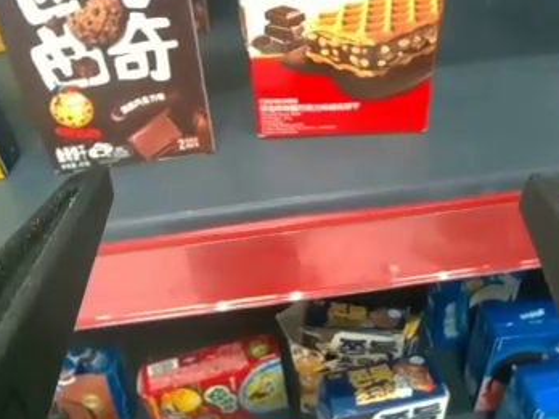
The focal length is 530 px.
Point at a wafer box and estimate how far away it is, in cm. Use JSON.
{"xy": [347, 20], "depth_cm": 26.2}
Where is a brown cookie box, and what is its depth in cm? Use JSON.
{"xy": [90, 36], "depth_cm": 24.6}
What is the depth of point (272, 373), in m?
0.602
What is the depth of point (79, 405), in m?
0.595
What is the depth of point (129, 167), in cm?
29.4
